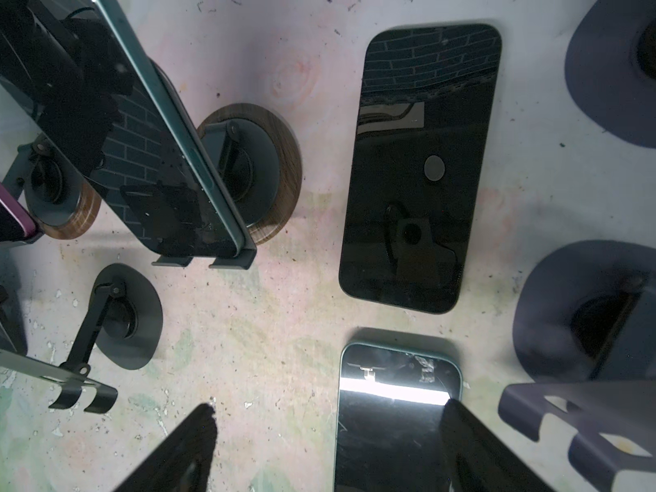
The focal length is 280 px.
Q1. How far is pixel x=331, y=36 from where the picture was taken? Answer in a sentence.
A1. Seen from the camera, pixel x=331, y=36 lies at a depth of 18.3 centimeters.

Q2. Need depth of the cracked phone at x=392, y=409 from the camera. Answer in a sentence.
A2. The distance between the camera and the cracked phone at x=392, y=409 comes out to 16.8 centimeters.

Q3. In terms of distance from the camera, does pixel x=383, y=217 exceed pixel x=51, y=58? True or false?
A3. True.

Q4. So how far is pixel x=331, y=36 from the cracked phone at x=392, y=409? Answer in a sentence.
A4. The distance separating pixel x=331, y=36 and the cracked phone at x=392, y=409 is roughly 22.3 centimeters.

